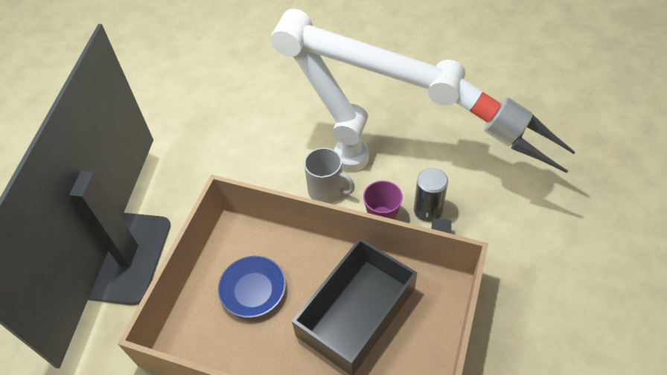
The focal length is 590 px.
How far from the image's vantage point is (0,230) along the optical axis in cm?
89.9

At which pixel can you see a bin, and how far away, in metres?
(354,306), 1.217 metres

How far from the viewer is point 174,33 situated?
5.767 feet

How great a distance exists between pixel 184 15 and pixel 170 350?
41.61 inches

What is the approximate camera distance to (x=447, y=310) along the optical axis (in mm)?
1205

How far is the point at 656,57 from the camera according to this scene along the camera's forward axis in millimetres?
1609

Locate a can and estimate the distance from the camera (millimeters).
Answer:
(430, 194), 1244 millimeters

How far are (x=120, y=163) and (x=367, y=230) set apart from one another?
1.779 feet

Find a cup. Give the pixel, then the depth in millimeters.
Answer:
[383,199], 1340 millimeters

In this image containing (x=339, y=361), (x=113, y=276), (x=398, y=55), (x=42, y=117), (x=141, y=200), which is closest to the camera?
(x=339, y=361)

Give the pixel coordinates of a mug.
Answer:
(323, 167)

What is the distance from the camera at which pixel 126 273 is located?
1.28 metres

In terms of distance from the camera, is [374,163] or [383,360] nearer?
[383,360]

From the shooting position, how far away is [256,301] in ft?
4.04

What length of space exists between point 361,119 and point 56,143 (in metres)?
0.62

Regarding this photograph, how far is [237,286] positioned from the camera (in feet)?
4.11

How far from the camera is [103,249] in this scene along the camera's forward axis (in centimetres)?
122.0

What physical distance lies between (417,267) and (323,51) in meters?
0.49

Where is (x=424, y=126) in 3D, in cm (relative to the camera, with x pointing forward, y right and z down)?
(150.2, 23.1, -15.6)

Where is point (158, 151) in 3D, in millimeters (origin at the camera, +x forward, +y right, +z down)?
(1491, -441, -91)

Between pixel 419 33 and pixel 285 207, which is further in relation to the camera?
pixel 419 33
